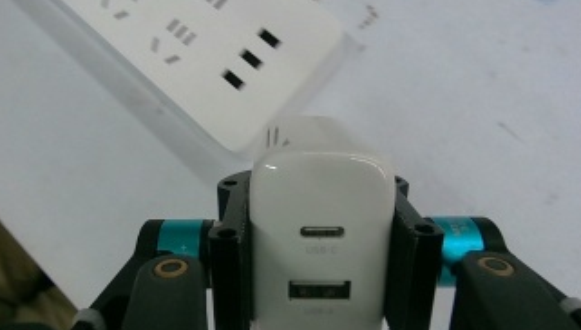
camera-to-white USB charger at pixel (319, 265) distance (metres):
0.086
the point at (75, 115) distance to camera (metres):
0.241
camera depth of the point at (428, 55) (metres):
0.222
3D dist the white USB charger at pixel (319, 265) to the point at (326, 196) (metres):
0.016
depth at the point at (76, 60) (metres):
0.246
